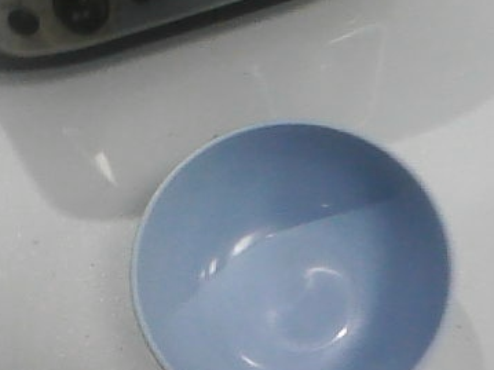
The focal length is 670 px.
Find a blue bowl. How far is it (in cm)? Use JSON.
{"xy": [291, 271], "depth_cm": 33.5}
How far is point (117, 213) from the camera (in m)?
0.351
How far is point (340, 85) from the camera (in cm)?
36.7
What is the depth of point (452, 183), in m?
0.346
